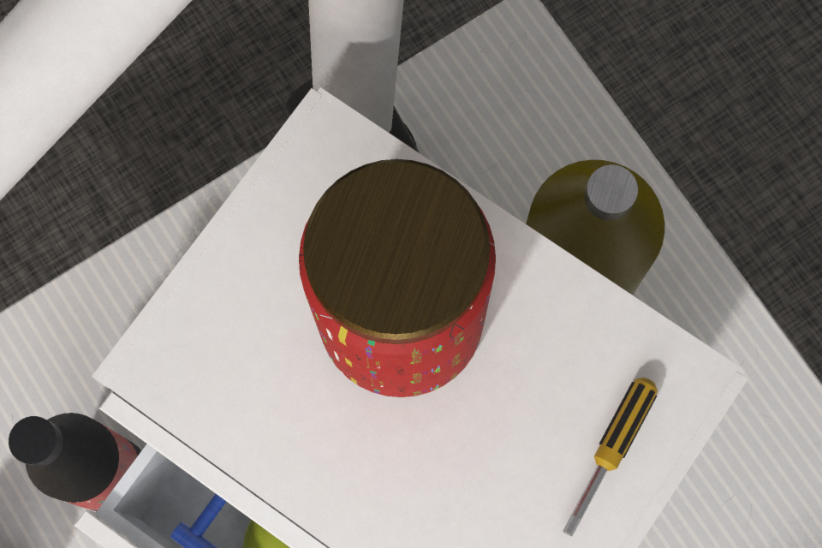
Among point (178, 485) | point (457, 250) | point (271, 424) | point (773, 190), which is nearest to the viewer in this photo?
point (457, 250)

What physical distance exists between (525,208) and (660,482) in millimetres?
445

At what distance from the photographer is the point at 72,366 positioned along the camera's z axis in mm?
1129

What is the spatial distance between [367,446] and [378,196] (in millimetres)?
178

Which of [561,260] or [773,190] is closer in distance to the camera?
[561,260]

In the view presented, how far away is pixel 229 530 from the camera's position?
97.1 centimetres

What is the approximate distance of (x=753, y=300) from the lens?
3.730 feet

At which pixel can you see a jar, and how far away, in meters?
[398,276], 0.616 meters

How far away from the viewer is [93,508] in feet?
3.418

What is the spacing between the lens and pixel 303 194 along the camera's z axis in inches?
30.83

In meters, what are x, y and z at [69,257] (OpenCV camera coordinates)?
(-0.439, -0.022, 1.821)

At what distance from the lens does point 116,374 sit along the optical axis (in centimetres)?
76.0

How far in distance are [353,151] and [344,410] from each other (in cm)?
14.5

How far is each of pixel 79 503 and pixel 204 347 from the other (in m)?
0.288

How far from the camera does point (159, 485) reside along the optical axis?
0.964 m

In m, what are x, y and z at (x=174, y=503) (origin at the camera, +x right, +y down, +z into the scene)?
(-0.163, 0.158, 0.975)

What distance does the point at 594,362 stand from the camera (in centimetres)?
76.0

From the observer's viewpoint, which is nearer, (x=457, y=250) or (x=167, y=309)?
(x=457, y=250)

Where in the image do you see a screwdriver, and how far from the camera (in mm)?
[616,442], 736 mm
